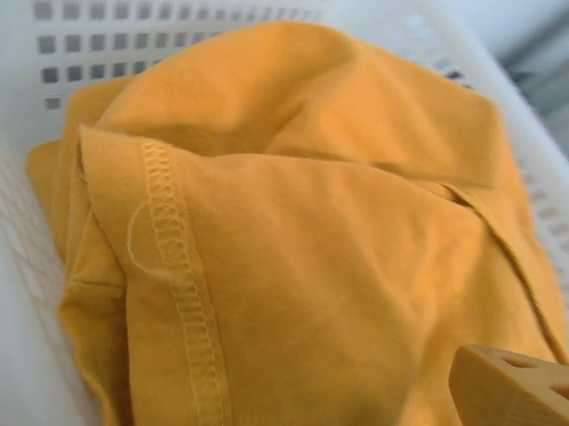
What lateral offset separates the cloth at (275, 283) from the gripper's fingertips in millimeters?

4 millimeters to the right.

How far should the end effector advance along its axis to be level with the cloth at (275, 283) in millimeters?

15 millimeters.

Given the wrist camera frame, should the end effector be moved up or down to point directly at the cloth at (275, 283)?

Up.

